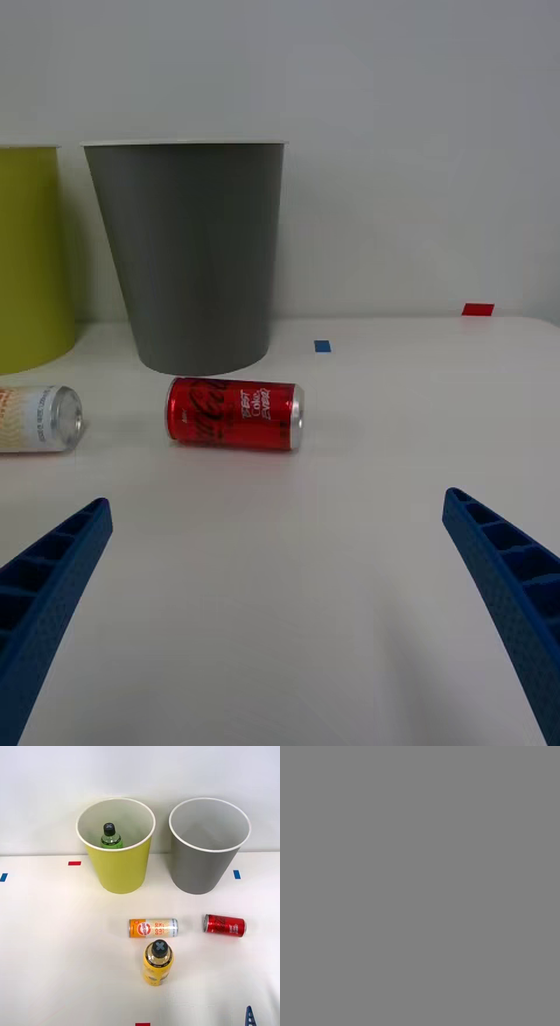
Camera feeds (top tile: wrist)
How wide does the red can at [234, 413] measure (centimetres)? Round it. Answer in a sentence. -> The red can at [234, 413] is roughly 5 cm across.
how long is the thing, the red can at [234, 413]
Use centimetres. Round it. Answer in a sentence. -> The physical length of the red can at [234, 413] comes to roughly 11 cm.
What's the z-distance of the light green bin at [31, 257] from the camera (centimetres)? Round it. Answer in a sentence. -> By my estimate, the light green bin at [31, 257] is 48 cm from the camera.
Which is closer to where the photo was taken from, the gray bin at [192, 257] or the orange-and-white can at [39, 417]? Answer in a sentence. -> Between the gray bin at [192, 257] and the orange-and-white can at [39, 417], the lens is nearest to the orange-and-white can.
